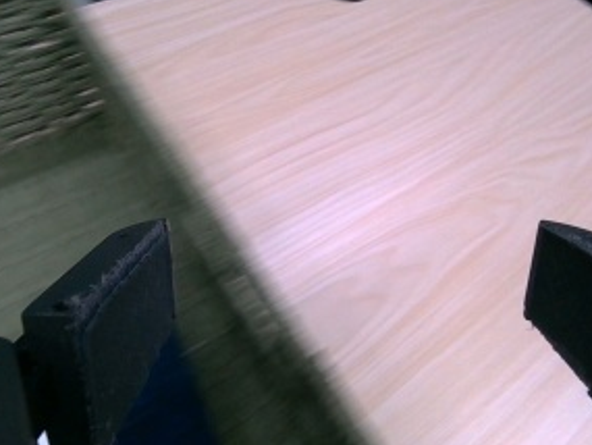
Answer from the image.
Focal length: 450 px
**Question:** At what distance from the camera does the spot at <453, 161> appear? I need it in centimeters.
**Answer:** 35.9 centimeters

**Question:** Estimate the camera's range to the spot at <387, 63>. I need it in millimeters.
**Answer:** 413 millimeters

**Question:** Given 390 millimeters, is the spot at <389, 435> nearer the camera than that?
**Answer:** yep

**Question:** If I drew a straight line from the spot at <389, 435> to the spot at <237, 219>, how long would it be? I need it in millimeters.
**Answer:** 164 millimeters

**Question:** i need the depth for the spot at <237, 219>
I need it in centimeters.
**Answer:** 31.1 centimeters

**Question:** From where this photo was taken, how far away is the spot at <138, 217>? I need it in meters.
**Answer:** 0.297 meters

